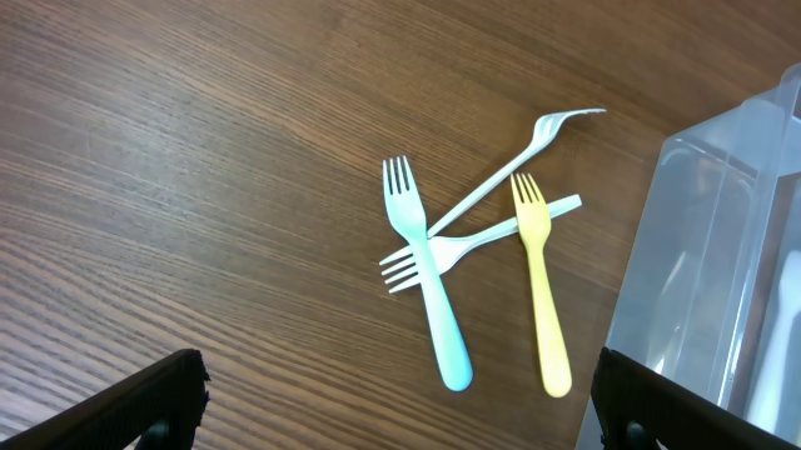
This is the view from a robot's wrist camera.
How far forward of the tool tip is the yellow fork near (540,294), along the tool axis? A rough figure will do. That'd be 17 centimeters.
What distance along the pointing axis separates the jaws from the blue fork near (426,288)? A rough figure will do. 15 centimeters or so.
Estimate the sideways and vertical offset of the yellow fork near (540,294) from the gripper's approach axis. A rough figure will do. Move 10 centimeters to the right and 10 centimeters down.
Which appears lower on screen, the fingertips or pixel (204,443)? In the picture, pixel (204,443) appears lower than the fingertips.
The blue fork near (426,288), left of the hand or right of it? I'm going with right.
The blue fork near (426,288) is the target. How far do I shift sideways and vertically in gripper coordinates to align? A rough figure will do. In the gripper's own frame, pointing the fingers straight at the blue fork near (426,288) calls for a shift of 2 centimeters to the right and 8 centimeters down.
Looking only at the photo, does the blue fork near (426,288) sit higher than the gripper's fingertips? Yes.
